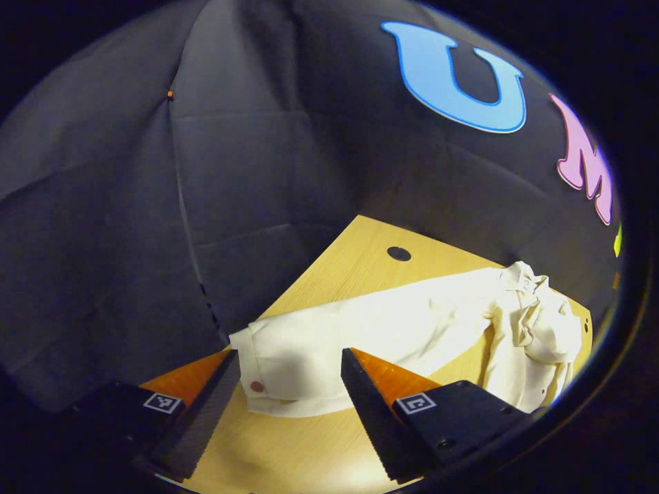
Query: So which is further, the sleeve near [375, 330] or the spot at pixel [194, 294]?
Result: spot at pixel [194, 294]
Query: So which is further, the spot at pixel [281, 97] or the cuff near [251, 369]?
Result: spot at pixel [281, 97]
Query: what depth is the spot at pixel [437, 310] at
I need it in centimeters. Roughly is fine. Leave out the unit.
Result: 33
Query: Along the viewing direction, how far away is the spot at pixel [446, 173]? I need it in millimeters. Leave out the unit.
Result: 431
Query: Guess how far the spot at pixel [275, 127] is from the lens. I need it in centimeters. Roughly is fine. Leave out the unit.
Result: 47
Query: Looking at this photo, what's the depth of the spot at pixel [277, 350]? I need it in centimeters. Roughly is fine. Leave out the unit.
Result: 22
